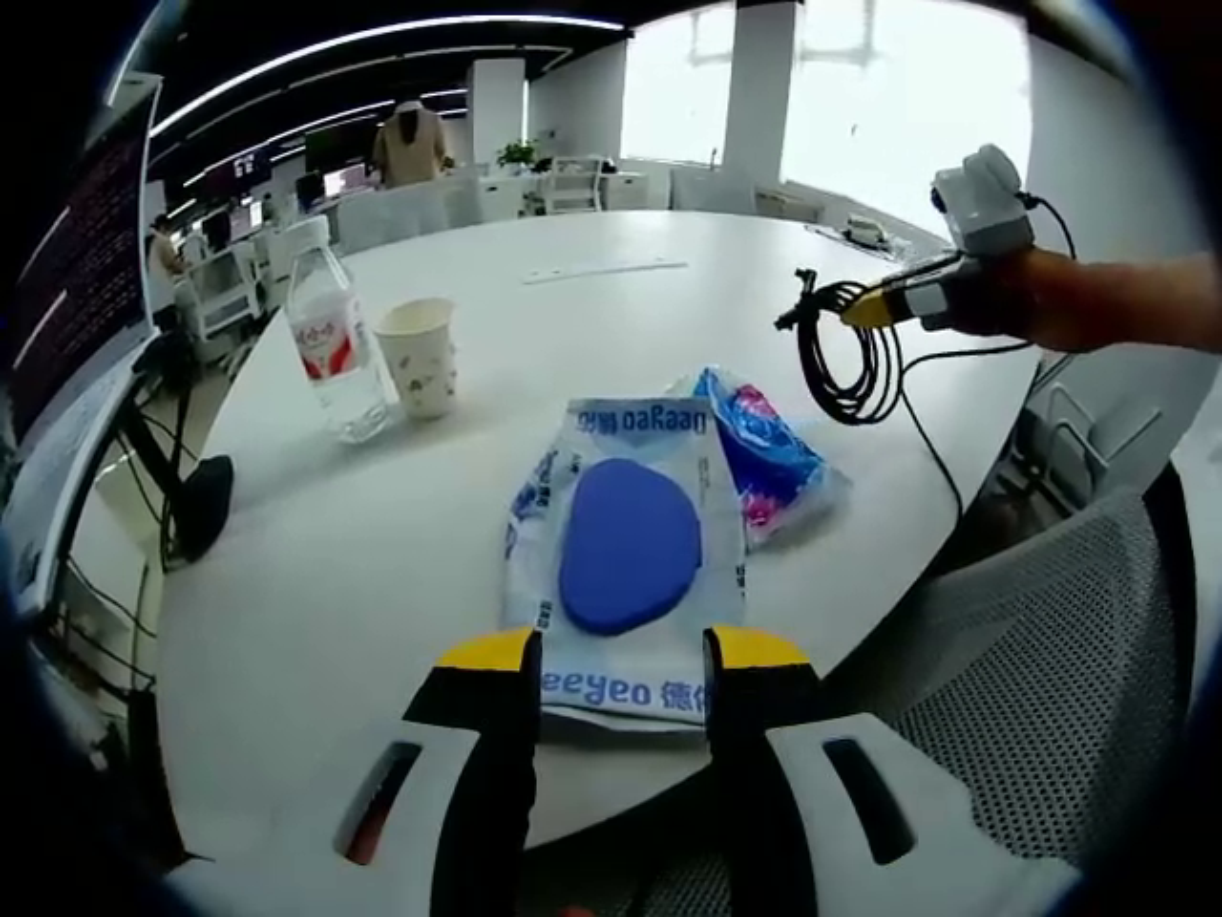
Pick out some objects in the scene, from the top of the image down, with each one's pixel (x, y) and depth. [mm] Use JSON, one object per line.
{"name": "green potted plant", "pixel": [518, 157], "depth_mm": 2793}
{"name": "gray mesh chair", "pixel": [571, 184], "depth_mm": 2853}
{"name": "gray mesh chair", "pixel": [726, 191], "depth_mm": 1478}
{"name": "gray mesh chair", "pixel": [459, 197], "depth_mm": 921}
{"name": "gray mesh chair", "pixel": [359, 222], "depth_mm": 800}
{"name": "clear plastic water bottle", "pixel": [321, 308], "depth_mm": 198}
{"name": "paper cup", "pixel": [415, 341], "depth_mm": 242}
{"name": "blue plastic package", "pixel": [779, 480], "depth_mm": 233}
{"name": "white plastic package", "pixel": [653, 671], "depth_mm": 160}

